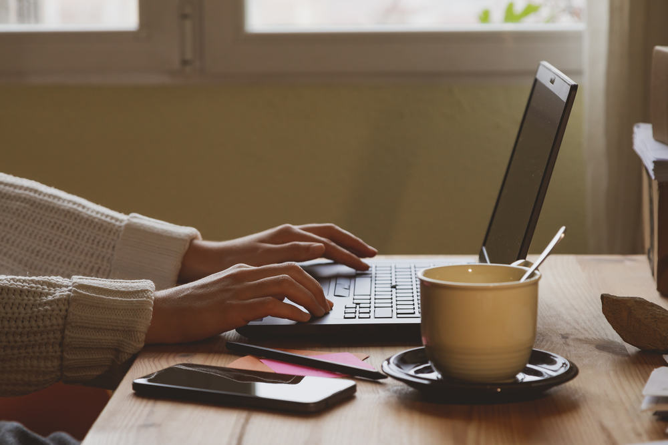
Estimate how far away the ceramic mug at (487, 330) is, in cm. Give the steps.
Edge pixels: (420, 324), (537, 324)
Actual size parallel to the image plane ≈ 8.3 cm
Apparent size = 537 − 420 = 117 px
Focal length ≈ 1790 px
Depth = focal length × actual size ÷ apparent size = 1790 × 8.3 ÷ 117 = 127.0 cm
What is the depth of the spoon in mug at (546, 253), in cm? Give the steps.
Edge pixels: (566, 226), (522, 282)
Actual size parallel to the image plane ≈ 5.3 cm
Apparent size = √((566 − 522)² + (282 − 226)²) = 71 px
Depth = focal length × actual size ÷ apparent size = 1790 × 5.3 ÷ 71 = 133.6 cm
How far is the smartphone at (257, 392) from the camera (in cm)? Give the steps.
Edge pixels: (139, 378), (348, 398)
Actual size parallel to the image plane ≈ 15.5 cm
Apparent size = √((348 − 139)² + (398 − 378)²) = 210 px
Depth = focal length × actual size ÷ apparent size = 1790 × 15.5 ÷ 210 = 132.1 cm
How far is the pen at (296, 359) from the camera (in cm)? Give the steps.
Edge pixels: (225, 345), (387, 378)
Actual size parallel to the image plane ≈ 12.8 cm
Apparent size = √((387 − 225)² + (378 − 345)²) = 165 px
Depth = focal length × actual size ÷ apparent size = 1790 × 12.8 ÷ 165 = 138.9 cm
